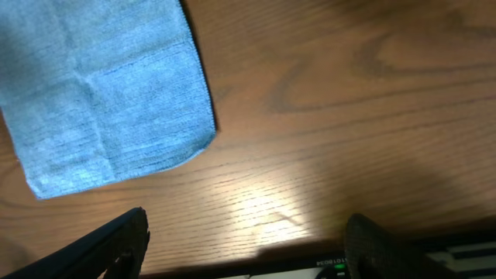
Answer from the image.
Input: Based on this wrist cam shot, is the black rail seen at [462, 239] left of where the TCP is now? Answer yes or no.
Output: No.
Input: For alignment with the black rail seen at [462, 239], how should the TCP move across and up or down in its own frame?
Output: 194 millimeters to the right and 105 millimeters down.
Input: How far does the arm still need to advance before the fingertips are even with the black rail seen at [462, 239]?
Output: 96 millimeters.
